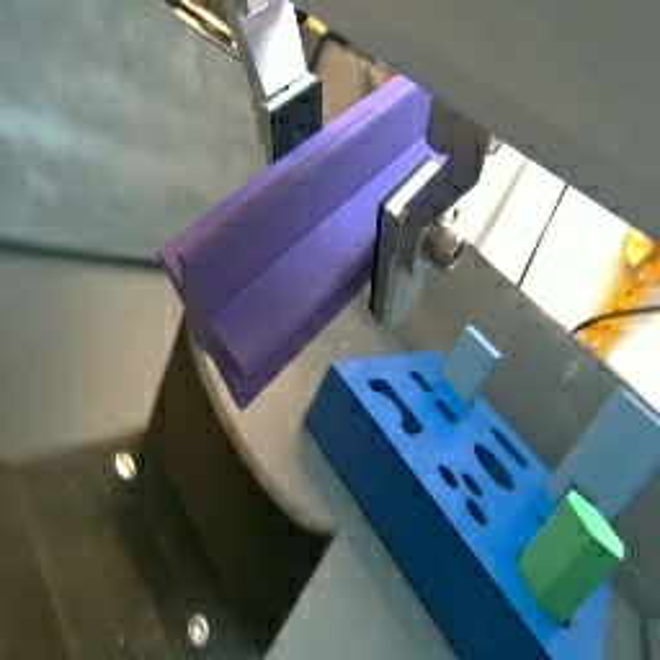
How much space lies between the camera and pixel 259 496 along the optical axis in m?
0.188

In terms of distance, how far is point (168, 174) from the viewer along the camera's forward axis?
396mm

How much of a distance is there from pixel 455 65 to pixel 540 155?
0.058 ft

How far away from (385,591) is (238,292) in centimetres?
21.7

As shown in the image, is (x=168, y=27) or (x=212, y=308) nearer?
(x=212, y=308)

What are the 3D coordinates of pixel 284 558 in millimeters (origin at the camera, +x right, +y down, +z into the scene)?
(-17, 77, 180)

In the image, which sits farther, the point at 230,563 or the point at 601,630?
the point at 601,630

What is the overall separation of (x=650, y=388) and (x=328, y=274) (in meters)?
0.560

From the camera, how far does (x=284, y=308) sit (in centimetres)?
11.5

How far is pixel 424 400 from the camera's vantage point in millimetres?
378

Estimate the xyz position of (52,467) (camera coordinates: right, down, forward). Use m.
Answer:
(-0.132, 0.051, 0.195)

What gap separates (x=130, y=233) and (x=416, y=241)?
1.055 ft

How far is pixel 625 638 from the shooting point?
39.7 centimetres

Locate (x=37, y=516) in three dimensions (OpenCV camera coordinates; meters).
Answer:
(-0.127, 0.062, 0.177)

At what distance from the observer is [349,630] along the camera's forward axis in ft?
0.767

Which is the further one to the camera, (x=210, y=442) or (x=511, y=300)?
(x=511, y=300)

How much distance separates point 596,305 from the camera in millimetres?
531

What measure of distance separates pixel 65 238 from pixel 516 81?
1.132ft

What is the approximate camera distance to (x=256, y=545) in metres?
0.189

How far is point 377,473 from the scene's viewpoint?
302 millimetres

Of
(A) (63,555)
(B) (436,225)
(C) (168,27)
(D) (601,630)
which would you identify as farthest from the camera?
(C) (168,27)

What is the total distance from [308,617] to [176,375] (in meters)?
0.126

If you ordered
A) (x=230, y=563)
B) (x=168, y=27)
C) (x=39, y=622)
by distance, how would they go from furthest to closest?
(x=168, y=27)
(x=230, y=563)
(x=39, y=622)
